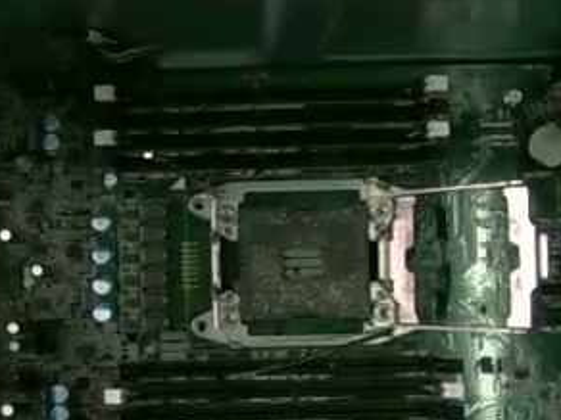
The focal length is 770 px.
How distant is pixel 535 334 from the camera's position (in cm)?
36.1

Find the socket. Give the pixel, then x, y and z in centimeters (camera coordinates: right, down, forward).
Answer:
[306, 261], at (1.1, 2.4, 35.1)

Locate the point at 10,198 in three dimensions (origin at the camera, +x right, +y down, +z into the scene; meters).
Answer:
(-0.125, -0.006, 0.343)

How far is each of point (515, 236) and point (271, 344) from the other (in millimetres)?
114

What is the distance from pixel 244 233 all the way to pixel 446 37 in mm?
120

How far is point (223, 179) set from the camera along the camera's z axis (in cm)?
35.3

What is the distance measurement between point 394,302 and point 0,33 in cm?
20.2

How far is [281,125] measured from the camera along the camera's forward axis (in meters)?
0.36

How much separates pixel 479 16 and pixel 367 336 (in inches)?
5.65

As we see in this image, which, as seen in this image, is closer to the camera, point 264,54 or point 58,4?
point 58,4

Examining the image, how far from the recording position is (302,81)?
360 mm

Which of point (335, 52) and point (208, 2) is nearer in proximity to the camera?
point (208, 2)

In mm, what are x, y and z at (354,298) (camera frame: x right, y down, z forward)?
(33, 40, 350)

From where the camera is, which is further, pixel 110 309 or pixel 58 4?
pixel 110 309

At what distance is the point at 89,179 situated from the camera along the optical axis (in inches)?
13.68

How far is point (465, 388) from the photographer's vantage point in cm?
35.5

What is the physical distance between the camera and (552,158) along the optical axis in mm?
363

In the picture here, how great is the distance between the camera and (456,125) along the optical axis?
14.43 inches
